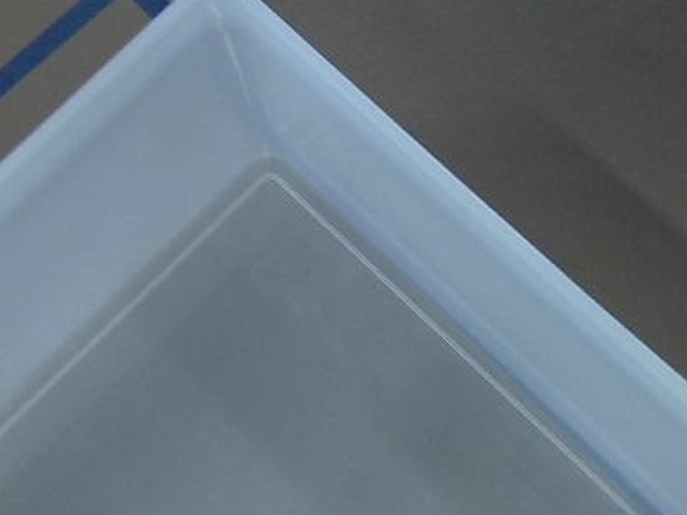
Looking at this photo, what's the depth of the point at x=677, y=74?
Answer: The camera is 31.4 cm from the point at x=677, y=74.
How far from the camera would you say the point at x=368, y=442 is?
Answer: Close to 28.8 cm.
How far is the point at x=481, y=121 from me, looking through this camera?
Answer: 31.3 cm, roughly.
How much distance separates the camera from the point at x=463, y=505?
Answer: 28.1 cm.
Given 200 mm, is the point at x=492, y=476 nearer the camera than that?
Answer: No
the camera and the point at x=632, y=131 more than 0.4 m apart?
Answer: No
